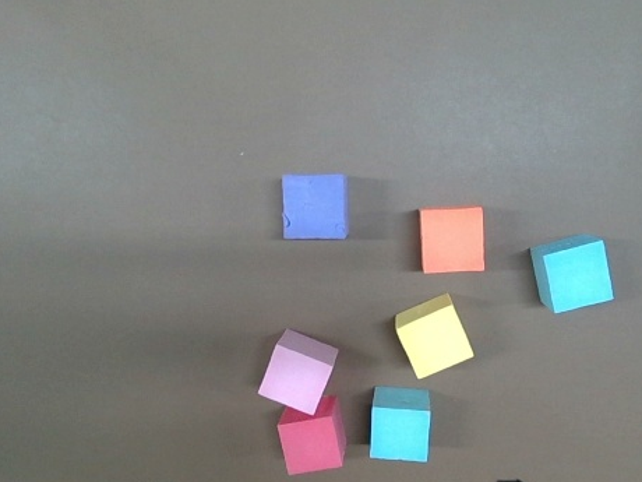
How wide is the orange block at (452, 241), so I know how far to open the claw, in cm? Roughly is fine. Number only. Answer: 6
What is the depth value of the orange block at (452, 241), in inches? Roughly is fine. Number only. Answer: 20
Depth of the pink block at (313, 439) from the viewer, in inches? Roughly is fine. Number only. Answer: 23
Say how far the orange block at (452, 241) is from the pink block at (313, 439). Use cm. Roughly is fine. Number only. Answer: 25
